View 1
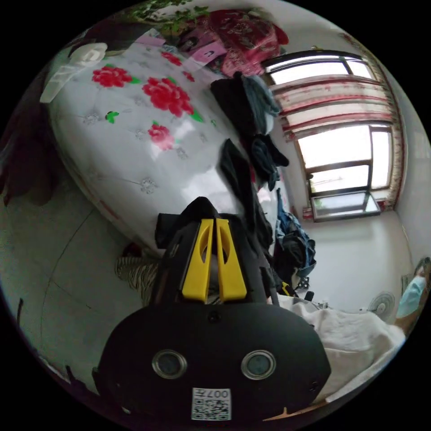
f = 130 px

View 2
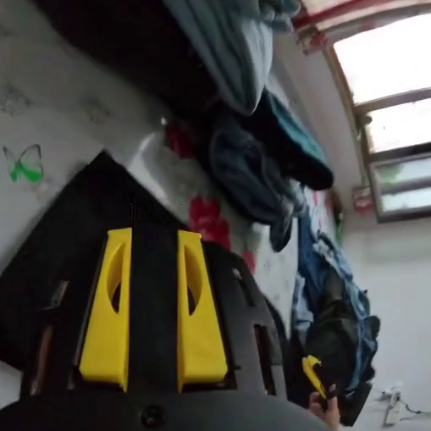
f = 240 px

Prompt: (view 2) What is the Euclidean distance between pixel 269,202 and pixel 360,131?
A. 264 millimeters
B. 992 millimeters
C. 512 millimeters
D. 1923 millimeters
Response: D

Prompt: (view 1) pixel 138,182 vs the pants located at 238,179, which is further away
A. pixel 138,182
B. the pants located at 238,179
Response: B

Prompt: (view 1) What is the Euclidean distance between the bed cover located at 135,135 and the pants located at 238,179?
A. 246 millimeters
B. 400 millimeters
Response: B

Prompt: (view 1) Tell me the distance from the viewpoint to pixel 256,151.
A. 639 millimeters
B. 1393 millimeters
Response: A

